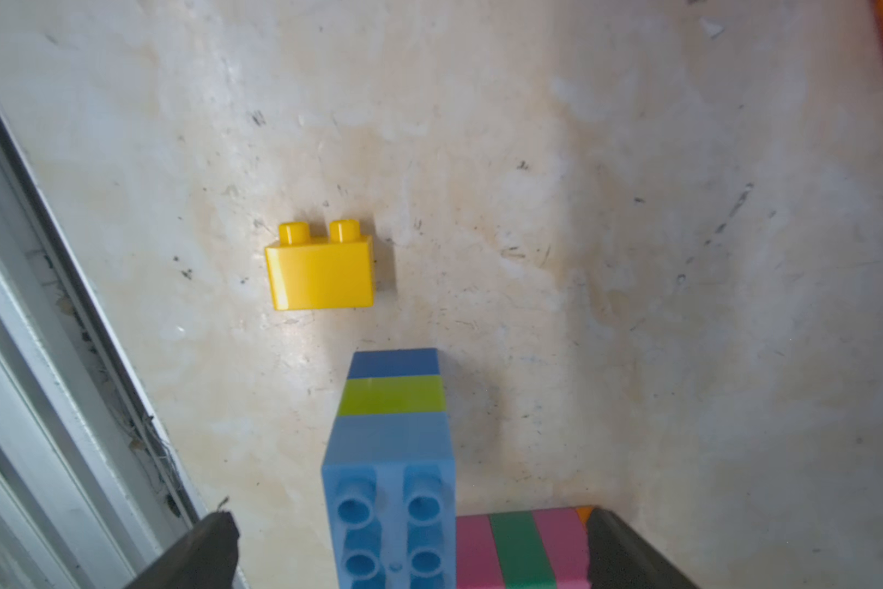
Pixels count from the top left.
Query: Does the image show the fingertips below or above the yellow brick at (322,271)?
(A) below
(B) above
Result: (A) below
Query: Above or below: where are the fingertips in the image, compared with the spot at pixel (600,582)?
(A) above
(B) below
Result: (A) above
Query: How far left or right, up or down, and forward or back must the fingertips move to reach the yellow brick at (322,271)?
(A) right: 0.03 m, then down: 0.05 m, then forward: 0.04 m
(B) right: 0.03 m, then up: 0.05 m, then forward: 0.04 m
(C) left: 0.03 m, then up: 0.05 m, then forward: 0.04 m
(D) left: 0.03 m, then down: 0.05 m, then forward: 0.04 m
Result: (C) left: 0.03 m, then up: 0.05 m, then forward: 0.04 m
